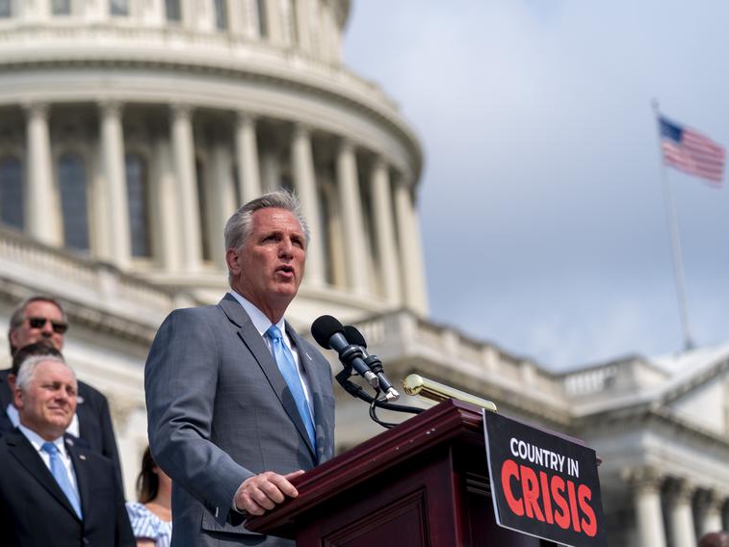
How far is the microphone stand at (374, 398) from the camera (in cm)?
570.3
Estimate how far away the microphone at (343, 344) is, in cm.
586.7
